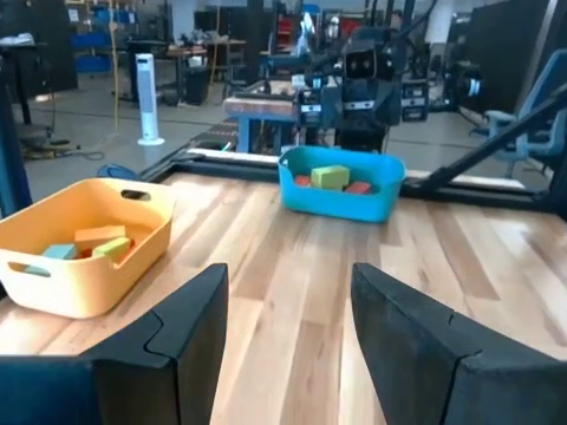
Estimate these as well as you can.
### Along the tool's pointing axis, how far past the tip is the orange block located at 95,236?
348 mm

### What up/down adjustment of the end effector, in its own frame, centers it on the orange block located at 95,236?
134 mm down

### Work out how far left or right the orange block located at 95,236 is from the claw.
219 mm to the left

